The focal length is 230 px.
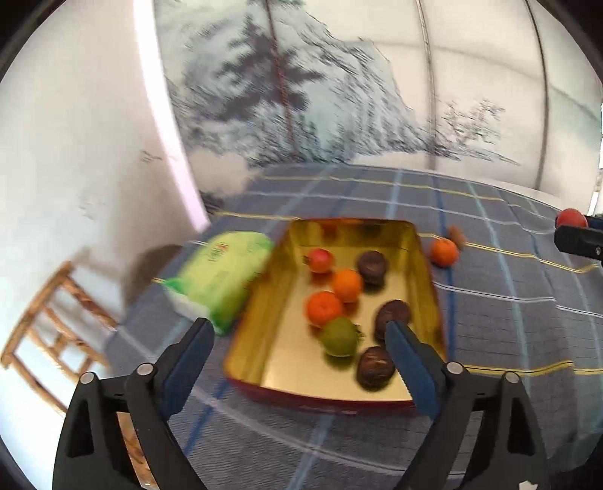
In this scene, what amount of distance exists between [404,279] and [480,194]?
15.90 inches

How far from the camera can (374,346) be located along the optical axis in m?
0.19

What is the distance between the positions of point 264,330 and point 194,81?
0.92 meters

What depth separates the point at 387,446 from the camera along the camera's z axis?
13.2 cm

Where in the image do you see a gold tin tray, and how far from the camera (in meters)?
(264, 332), 0.239 meters

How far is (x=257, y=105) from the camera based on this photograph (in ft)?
2.24

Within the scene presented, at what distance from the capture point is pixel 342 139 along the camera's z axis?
0.71 m

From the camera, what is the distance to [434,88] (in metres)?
0.51

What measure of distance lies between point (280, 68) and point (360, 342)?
2.637 ft

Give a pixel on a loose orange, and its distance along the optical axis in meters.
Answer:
[445,251], 0.264 meters

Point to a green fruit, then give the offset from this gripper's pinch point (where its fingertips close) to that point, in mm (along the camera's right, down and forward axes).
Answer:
(339, 336), offset (35, 36, 64)

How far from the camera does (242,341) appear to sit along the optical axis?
19.6cm

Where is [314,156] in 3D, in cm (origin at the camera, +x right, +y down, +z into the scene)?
(5.0, -35.6, 77.9)

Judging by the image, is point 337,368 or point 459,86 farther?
point 459,86

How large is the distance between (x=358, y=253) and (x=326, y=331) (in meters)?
0.16

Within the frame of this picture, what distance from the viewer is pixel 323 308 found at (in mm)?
225

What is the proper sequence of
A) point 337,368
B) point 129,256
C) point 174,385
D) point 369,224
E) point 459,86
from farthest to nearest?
1. point 129,256
2. point 459,86
3. point 369,224
4. point 337,368
5. point 174,385

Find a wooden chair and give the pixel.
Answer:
(63, 326)

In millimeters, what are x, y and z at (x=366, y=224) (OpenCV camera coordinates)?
(92, -45, 310)

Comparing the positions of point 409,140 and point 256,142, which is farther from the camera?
point 256,142

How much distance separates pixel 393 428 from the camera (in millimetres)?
143
